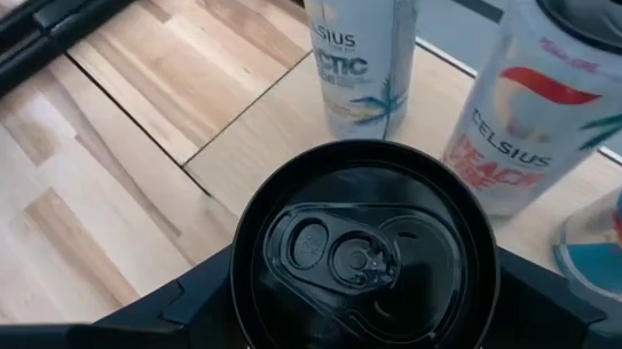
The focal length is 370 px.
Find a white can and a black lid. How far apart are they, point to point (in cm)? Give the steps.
White can: at (360, 57), depth ≈ 18.6 cm
Black lid: at (364, 262), depth ≈ 7.7 cm
Gap in the image plane ≈ 8.0 cm
Depth gap = 18.6 - 7.7 = 10.9 cm
Straight-line distance = √(gap in the image plane² + depth gap²) = √(8.0² + 10.9²) = 13.5 cm
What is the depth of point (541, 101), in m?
0.12
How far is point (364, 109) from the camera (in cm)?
22.5
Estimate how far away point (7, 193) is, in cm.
33.1
